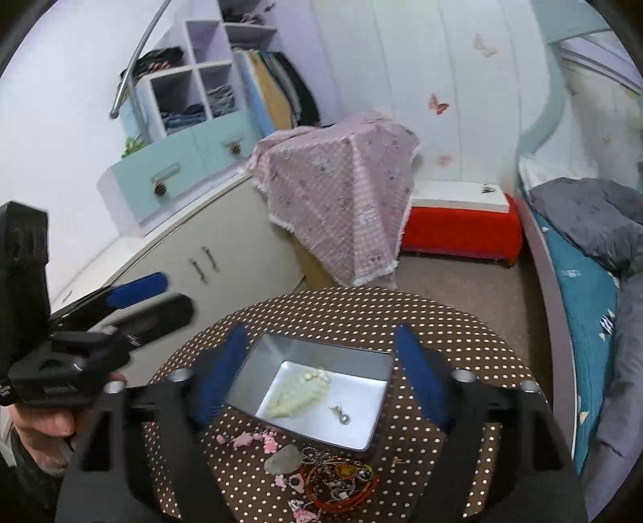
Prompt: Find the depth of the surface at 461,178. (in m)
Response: Approximately 1.297 meters

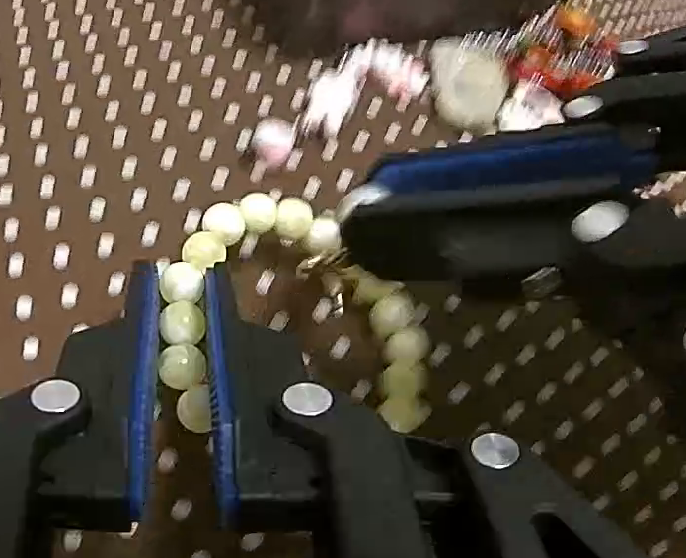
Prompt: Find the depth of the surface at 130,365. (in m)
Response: Approximately 0.084 meters

